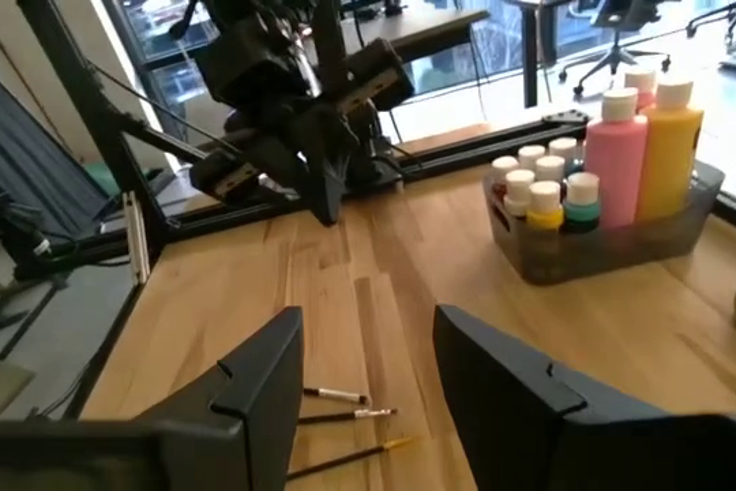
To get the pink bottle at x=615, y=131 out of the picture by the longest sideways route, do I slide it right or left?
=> Left
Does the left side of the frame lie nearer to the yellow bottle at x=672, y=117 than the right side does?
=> No
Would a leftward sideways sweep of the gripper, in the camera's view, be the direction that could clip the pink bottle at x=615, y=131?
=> No
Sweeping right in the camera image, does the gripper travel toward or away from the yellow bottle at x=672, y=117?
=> Toward
